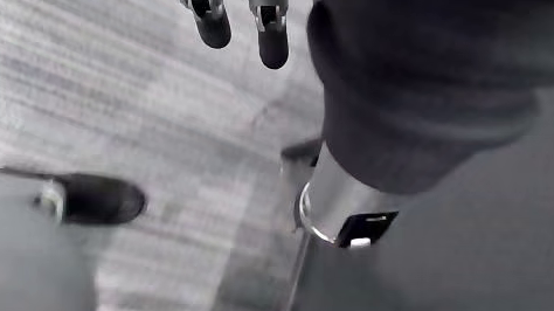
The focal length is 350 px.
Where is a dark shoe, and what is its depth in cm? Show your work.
Location: (98, 200)
Opposite edges: (67, 222), (72, 173)
Span in the image = sqrt((72 - 67)^2 + (222 - 173)^2) = 49 px
Real span: about 6.4 cm
Depth = focal length * real span / span in the image = 350 * 6.4 / 49 = 45.7 cm
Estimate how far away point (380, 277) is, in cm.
28.5
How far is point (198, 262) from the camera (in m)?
0.548
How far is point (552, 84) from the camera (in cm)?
6.4
